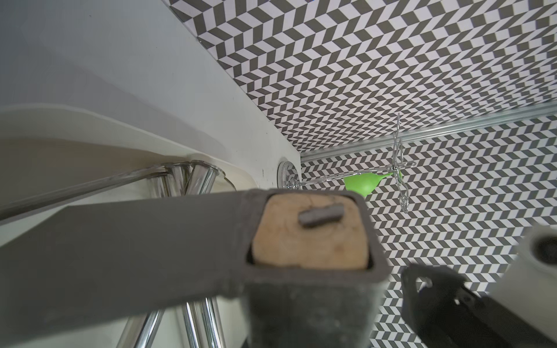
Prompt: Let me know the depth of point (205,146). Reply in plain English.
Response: The camera is separated from point (205,146) by 345mm.

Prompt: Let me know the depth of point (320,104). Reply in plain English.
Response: The camera is separated from point (320,104) by 564mm.

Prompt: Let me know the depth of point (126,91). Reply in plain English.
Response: The camera is separated from point (126,91) by 230mm.

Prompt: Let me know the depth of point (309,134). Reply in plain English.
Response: The camera is separated from point (309,134) by 720mm.

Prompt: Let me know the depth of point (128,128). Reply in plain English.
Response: The camera is separated from point (128,128) by 162mm.

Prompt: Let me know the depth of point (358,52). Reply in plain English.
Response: The camera is separated from point (358,52) by 406mm.

